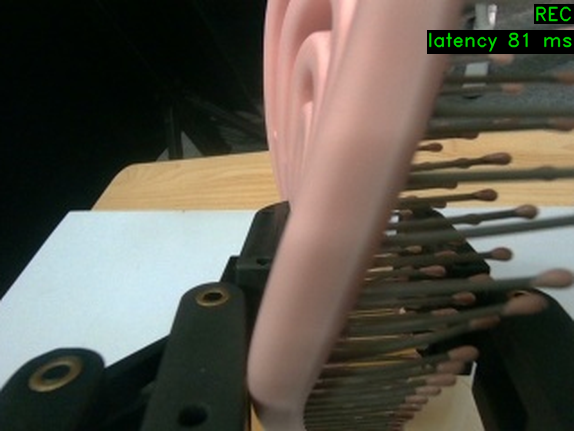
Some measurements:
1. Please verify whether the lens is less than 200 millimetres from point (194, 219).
no
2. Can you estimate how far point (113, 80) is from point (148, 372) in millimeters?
Around 1284 millimetres, point to point.
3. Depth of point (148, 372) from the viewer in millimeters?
65 millimetres.
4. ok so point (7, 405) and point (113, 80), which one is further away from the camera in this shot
Point (113, 80) is the farther one.
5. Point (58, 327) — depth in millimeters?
Roughly 361 millimetres.
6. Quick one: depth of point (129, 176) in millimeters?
The camera is 526 millimetres from point (129, 176).
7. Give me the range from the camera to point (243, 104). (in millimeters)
Its depth is about 1471 millimetres.
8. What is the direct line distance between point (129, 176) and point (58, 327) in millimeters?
The distance is about 224 millimetres.
